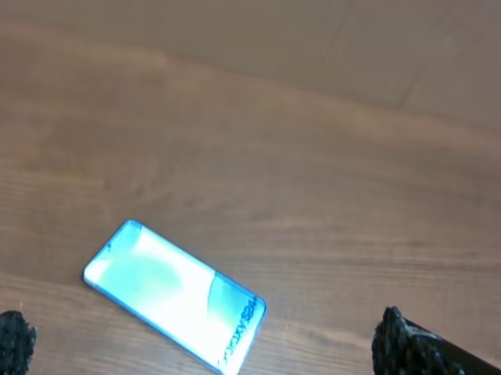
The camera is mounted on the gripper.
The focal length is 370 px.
Query: How far does the phone @ (170, 290) sit to either side of the jaws?
Result: left: 0.033 m
Query: Estimate the distance between the camera and the phone @ (170, 290).
Result: 0.325 m
